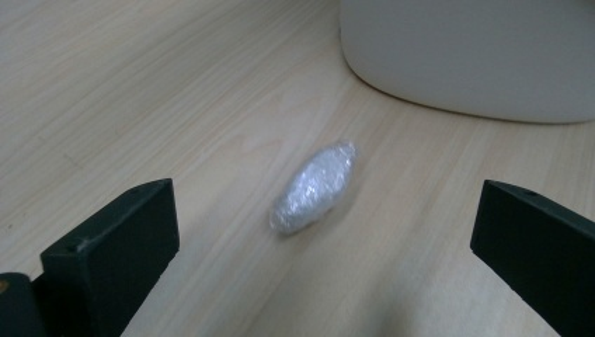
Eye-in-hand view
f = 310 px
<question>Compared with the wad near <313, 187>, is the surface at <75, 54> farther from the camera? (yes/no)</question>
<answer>yes</answer>
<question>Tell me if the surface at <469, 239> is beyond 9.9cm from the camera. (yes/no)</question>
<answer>yes</answer>
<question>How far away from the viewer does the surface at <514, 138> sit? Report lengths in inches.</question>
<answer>about 6.7in</answer>
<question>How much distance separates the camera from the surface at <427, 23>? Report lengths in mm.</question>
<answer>about 142mm</answer>
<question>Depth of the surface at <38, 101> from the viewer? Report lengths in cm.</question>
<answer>about 20.5cm</answer>
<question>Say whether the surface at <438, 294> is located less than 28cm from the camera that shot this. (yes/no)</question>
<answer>yes</answer>
